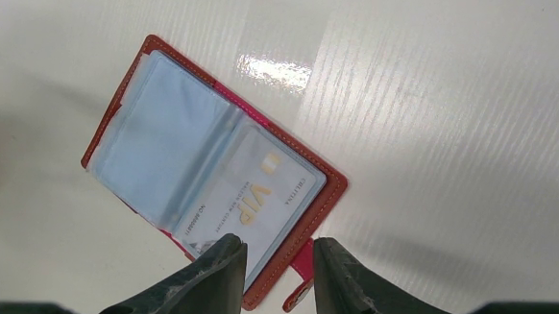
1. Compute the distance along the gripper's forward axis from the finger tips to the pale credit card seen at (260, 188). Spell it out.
Six centimetres.
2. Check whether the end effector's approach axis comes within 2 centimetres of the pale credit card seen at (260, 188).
No.
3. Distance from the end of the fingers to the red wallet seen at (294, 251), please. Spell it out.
Seven centimetres.
